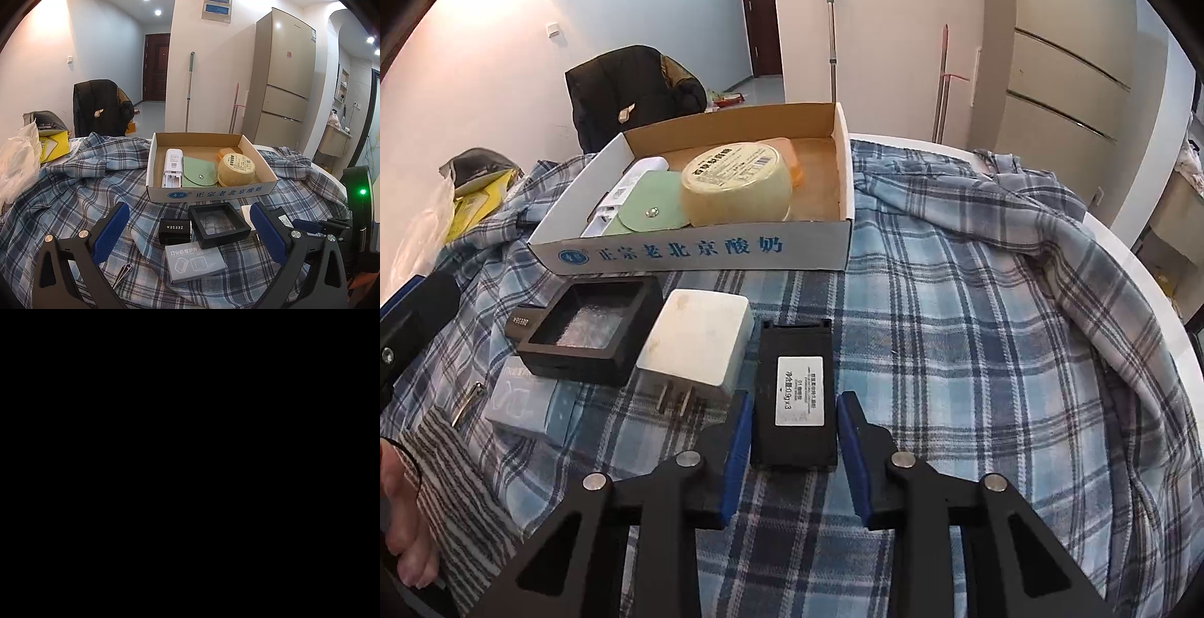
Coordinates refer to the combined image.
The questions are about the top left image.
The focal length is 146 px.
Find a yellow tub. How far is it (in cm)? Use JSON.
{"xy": [236, 169], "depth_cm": 24.6}
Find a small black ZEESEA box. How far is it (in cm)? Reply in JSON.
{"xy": [175, 228], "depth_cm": 16.5}
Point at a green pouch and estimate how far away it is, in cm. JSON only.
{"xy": [198, 172], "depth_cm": 28.2}
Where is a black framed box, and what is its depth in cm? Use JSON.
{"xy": [218, 223], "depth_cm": 20.3}
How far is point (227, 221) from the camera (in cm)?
20.8
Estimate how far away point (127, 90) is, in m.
2.910
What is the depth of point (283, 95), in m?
1.003
